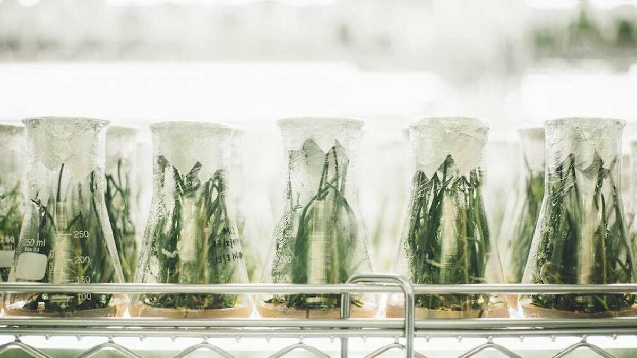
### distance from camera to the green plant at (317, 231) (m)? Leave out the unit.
0.631

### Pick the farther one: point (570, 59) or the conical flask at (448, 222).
point (570, 59)

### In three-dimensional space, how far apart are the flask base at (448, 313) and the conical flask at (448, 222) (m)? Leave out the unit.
0.065

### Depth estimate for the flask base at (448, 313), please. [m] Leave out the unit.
0.610

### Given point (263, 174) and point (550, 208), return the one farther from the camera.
point (263, 174)

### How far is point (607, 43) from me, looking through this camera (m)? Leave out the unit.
0.833

